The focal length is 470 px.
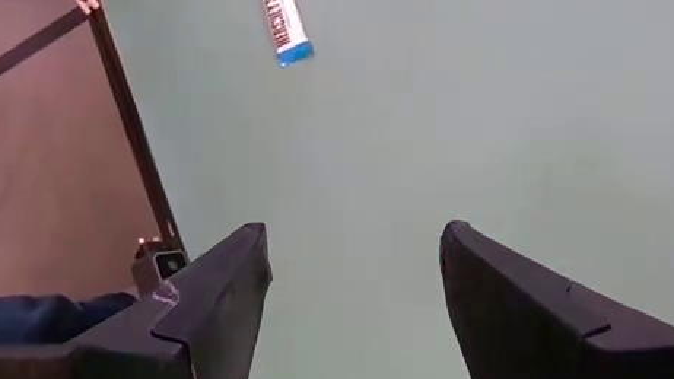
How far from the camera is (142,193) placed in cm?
47.3

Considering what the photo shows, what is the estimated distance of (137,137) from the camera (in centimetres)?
48.1

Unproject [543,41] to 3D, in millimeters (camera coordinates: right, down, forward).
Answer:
(167, -120, 384)

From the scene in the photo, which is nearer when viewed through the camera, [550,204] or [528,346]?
[528,346]

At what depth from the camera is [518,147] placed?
38.2cm

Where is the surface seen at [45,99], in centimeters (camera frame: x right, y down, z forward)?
(-98.5, -30.3, 154.7)

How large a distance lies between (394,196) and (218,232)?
16.9 centimetres

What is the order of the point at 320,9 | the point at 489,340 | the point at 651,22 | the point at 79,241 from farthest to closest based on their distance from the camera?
the point at 79,241 → the point at 320,9 → the point at 651,22 → the point at 489,340

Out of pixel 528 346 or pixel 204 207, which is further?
pixel 204 207

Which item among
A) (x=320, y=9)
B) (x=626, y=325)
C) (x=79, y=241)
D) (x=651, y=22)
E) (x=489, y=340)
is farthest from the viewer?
(x=79, y=241)

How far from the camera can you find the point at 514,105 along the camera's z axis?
0.385m

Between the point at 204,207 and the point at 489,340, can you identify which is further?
the point at 204,207

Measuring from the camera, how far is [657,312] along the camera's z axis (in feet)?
1.147

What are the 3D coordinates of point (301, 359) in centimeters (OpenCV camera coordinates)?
(-3.1, 14.6, 41.5)

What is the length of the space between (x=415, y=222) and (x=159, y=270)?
0.725ft

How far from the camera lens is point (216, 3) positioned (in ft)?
1.543

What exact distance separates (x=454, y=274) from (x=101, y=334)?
0.218 ft

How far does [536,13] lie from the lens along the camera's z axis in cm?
38.7

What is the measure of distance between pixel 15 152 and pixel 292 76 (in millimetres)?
1537

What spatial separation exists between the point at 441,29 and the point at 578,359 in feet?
1.259

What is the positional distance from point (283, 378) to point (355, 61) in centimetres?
28.6

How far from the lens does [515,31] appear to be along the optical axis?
390mm

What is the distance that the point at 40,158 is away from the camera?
1525mm
